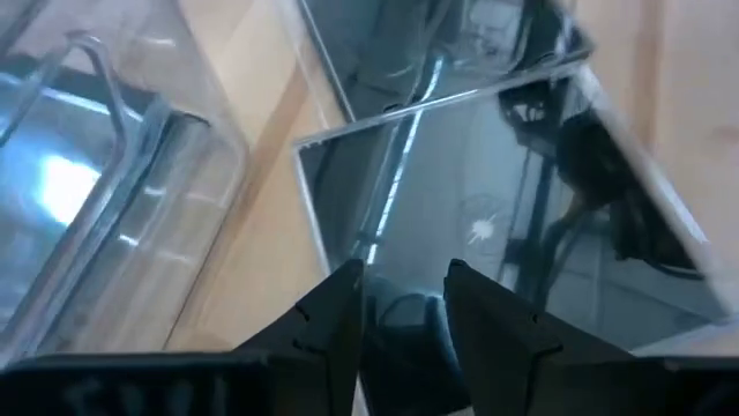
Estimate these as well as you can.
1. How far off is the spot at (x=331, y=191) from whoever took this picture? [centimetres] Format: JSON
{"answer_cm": 15.9}
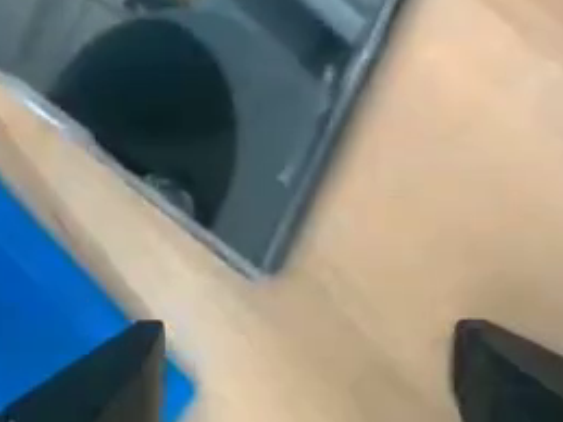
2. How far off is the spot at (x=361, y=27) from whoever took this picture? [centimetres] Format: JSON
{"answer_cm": 11.8}
